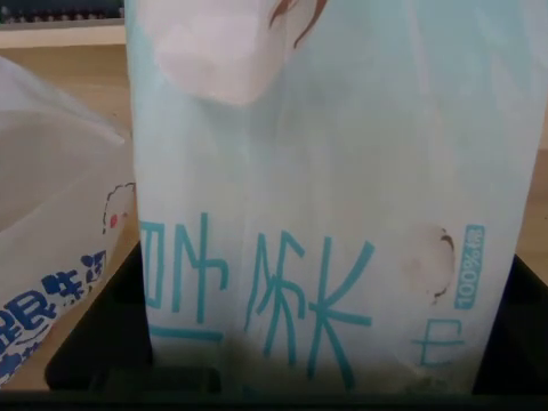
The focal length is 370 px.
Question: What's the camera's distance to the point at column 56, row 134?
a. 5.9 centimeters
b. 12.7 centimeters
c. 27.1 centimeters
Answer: c

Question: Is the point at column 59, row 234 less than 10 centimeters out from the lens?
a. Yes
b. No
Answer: b

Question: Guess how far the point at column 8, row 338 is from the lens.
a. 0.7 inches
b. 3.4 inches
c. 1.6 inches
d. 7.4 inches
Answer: d

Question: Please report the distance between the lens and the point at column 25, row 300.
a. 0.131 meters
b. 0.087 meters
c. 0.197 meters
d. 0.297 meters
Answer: c

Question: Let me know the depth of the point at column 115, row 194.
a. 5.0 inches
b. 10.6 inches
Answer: b

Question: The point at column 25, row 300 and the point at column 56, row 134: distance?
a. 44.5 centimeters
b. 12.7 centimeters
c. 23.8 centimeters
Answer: b

